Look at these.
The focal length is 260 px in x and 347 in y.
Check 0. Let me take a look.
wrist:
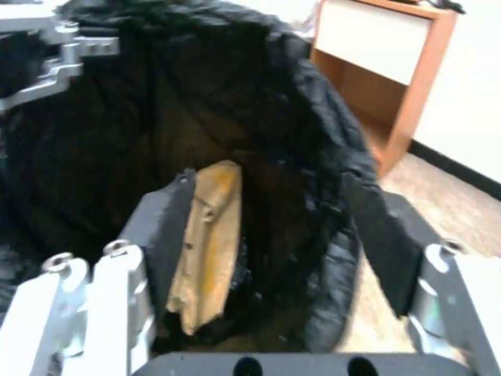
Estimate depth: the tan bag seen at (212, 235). 37 cm
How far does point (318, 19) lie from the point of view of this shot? 97 cm
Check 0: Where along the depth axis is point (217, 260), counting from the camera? 37 cm
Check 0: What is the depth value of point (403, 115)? 91 cm
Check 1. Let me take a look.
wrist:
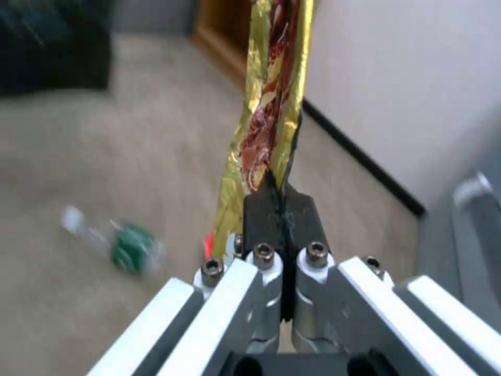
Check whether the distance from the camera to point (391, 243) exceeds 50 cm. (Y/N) Y
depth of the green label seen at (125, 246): 44 cm
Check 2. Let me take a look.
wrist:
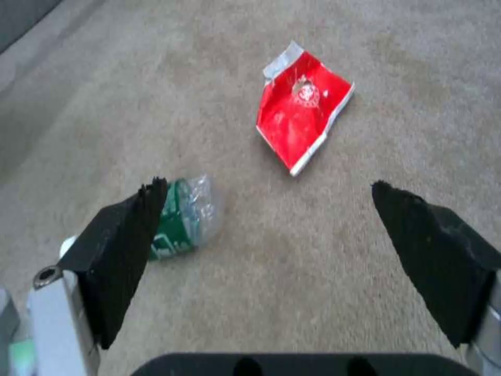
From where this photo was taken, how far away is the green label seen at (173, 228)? 26 cm
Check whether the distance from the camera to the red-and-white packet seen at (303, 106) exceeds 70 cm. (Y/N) N
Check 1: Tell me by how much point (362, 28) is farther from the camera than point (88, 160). 55 cm
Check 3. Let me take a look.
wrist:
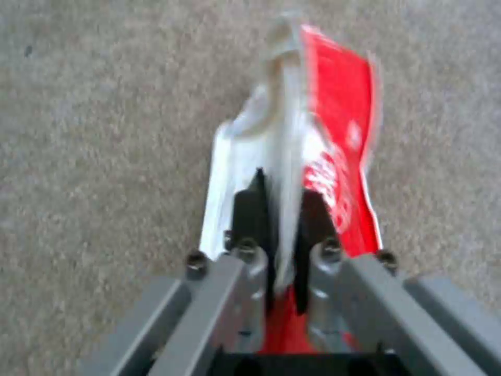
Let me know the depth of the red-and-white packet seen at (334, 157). 16 cm
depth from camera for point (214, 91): 16 cm
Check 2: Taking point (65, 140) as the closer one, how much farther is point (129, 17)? 22 cm
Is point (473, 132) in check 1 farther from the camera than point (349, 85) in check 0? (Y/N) N
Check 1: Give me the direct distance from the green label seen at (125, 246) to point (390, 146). 116 cm
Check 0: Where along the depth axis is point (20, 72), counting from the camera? 17 cm
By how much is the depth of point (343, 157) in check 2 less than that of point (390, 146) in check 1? 85 cm
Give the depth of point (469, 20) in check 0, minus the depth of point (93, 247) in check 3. 80 cm
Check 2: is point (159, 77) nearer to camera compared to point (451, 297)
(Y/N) N
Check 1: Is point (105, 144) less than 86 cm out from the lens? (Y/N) Y
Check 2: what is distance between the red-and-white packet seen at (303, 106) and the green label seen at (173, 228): 20 cm
